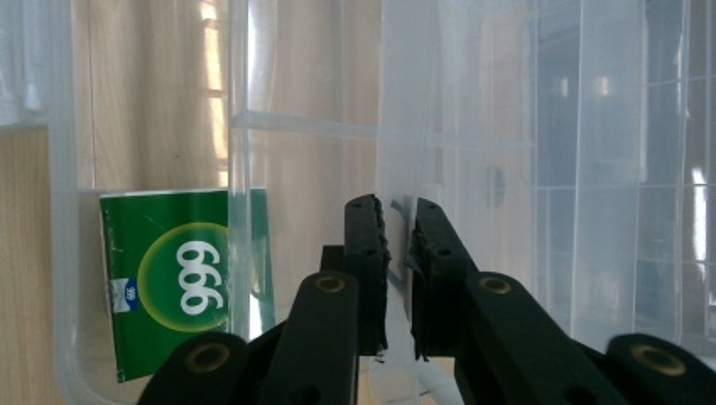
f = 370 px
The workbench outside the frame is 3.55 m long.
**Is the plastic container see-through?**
Yes, the plastic container is see-through.

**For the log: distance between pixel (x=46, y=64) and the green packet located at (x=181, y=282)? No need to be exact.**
6 inches

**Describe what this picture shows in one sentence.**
A black two-jawed gripper is held over a clear plastic container with dividers, with a green box marked with white digits lying at the left.

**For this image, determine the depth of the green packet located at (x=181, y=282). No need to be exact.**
7 inches

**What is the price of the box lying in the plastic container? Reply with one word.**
Unknown

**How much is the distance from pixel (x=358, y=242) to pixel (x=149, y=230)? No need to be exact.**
5 inches

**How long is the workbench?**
3.55 m long

